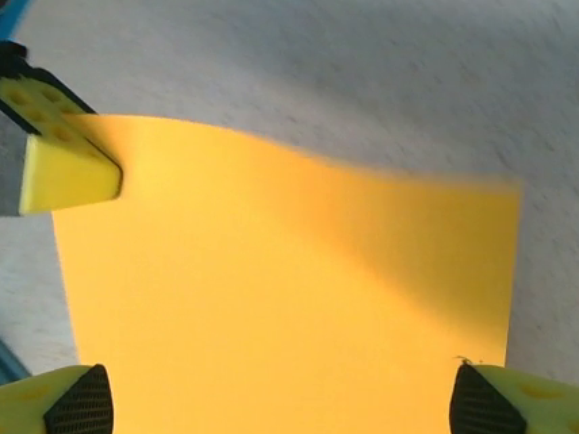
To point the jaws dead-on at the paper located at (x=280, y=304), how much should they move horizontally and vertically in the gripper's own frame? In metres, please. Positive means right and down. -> [0.001, 0.067]
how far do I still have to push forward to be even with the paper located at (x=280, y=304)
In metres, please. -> 0.110
